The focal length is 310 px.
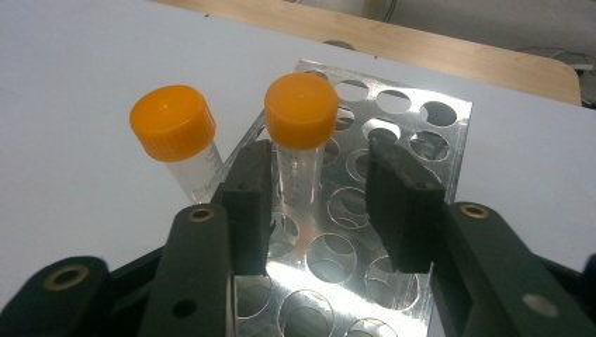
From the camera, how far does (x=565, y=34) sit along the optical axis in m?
1.479

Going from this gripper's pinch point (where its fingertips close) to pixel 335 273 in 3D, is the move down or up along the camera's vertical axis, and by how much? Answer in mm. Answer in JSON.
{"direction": "down", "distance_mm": 32}

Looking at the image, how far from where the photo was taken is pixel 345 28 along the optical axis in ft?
1.224

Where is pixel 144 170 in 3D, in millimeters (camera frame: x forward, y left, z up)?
(230, 116, -2)

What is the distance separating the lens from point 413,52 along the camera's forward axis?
1.120ft

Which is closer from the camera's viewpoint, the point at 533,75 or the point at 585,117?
the point at 585,117

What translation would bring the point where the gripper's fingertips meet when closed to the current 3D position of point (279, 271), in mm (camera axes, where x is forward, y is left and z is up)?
(1, 16, -32)

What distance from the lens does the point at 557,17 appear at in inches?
61.34

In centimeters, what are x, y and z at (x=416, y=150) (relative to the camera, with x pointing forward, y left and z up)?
(14.5, -5.7, 0.8)

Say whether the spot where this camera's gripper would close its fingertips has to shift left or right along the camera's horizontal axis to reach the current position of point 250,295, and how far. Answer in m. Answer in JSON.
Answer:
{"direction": "left", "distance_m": 0.025}

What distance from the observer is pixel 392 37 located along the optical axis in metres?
0.361

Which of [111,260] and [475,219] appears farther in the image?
[111,260]

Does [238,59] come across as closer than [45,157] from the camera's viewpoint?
No

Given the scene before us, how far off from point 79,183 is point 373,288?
0.731 feet

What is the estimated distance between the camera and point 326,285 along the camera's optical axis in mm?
110

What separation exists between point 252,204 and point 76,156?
23.5cm

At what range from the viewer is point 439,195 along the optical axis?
0.075 m

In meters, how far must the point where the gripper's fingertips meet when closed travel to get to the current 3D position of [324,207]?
0.019

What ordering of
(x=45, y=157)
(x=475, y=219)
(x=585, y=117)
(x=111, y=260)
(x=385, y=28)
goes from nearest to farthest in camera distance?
(x=475, y=219) → (x=111, y=260) → (x=45, y=157) → (x=585, y=117) → (x=385, y=28)

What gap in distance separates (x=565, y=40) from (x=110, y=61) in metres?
1.928

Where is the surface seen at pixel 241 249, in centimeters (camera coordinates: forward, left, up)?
(7.4, 1.4, -2.0)

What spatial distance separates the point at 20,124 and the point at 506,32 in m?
1.870

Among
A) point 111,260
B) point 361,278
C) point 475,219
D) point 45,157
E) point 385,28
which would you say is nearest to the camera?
point 475,219

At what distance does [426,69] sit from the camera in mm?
292

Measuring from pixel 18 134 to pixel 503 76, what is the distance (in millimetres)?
458

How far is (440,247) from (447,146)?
0.085 metres

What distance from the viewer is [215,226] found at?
0.066 metres
